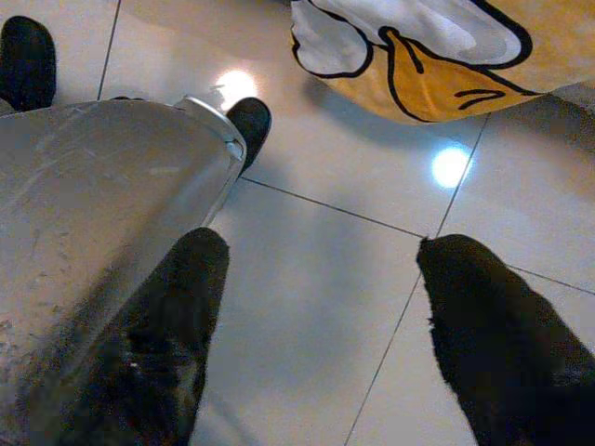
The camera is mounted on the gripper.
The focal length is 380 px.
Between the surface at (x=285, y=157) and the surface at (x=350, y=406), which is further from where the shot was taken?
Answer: The surface at (x=350, y=406).
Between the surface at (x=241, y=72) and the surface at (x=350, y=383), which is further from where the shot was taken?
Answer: The surface at (x=350, y=383).
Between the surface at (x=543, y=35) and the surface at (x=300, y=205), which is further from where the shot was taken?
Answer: The surface at (x=300, y=205).
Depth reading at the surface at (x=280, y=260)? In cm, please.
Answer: 61.3 centimeters.
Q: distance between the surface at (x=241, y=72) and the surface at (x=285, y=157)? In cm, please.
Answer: 13.5 centimeters.
